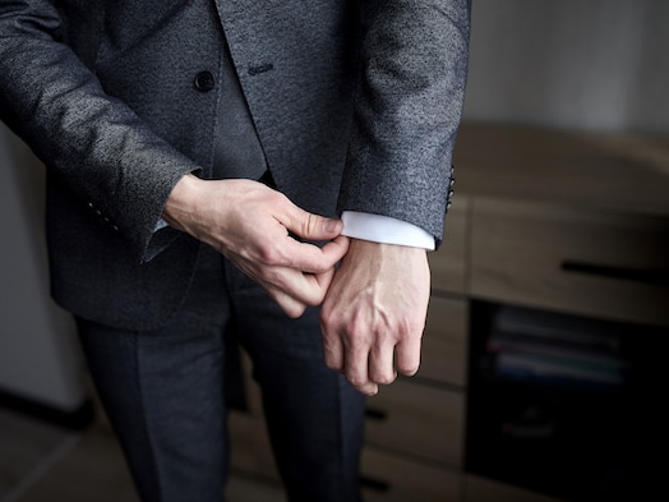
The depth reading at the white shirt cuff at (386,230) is 960 mm.
